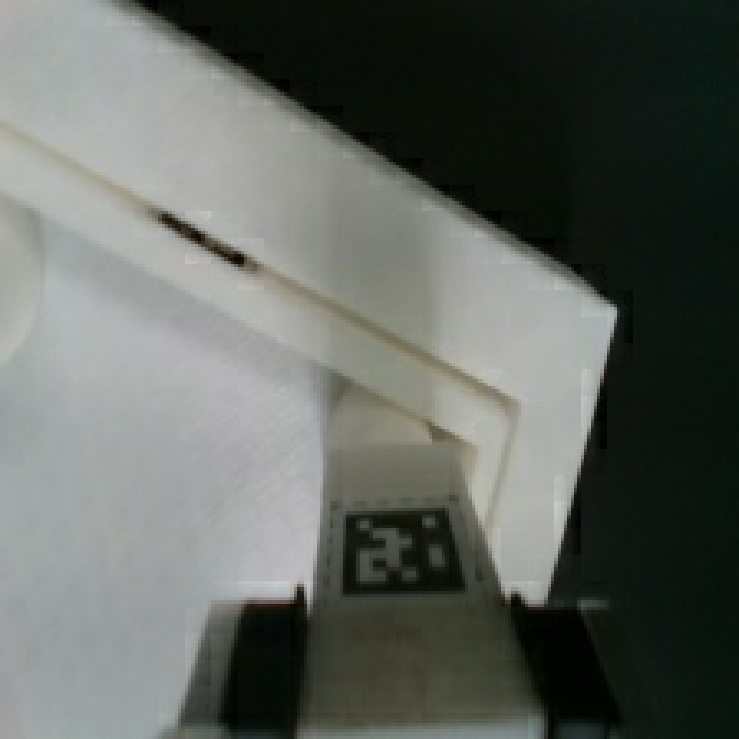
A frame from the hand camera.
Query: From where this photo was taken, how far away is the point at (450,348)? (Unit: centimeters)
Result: 13.1 cm
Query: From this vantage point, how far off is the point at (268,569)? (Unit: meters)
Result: 0.163 m
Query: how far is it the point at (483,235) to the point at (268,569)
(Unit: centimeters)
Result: 8.8 cm
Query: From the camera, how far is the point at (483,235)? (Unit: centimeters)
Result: 12.7 cm
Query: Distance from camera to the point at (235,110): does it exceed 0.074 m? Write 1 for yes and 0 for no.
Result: 1
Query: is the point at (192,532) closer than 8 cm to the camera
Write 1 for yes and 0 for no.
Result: 0
